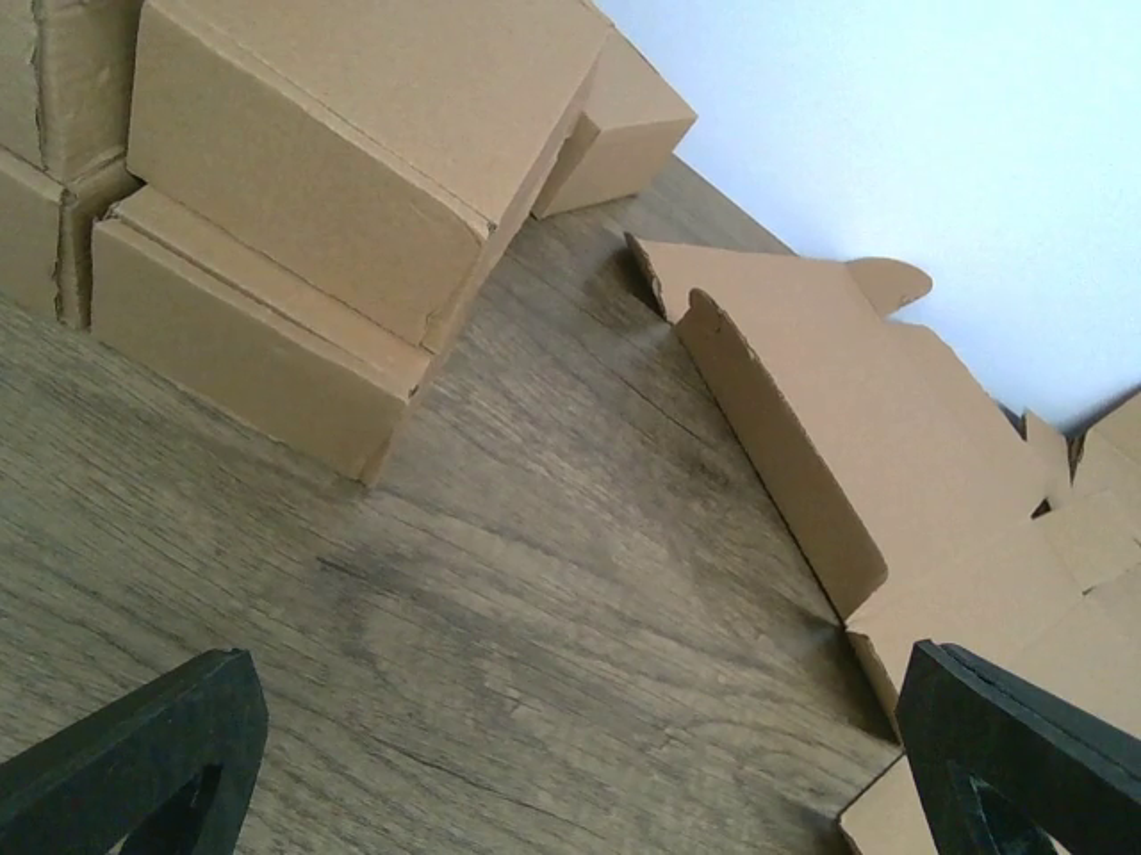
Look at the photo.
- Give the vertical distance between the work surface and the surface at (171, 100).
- about 3 inches
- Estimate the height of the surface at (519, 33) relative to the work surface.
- about 4 inches
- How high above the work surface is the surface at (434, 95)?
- about 4 inches
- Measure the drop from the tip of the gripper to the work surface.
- about 5 inches
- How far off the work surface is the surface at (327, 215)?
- about 3 inches
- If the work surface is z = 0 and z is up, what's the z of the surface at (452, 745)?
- about 0 inches
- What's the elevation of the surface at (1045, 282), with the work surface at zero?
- about 4 inches
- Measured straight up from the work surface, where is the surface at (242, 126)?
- about 4 inches
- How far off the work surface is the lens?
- about 8 inches
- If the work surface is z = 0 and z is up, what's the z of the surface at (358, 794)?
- about 0 inches
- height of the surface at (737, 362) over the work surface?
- about 1 inch
